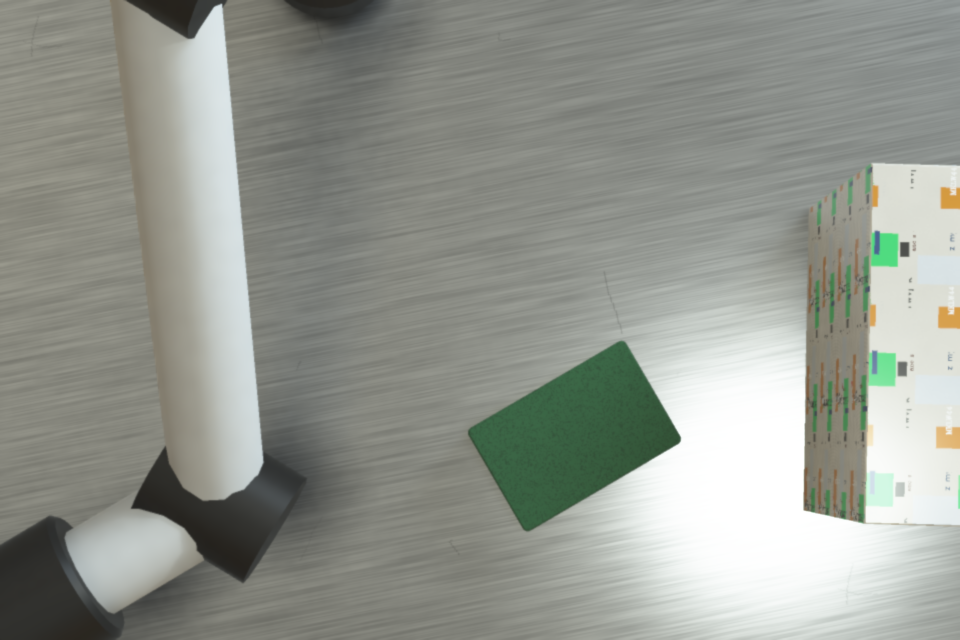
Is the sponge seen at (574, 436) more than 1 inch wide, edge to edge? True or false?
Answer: true
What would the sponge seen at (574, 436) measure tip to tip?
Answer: 3.7 inches
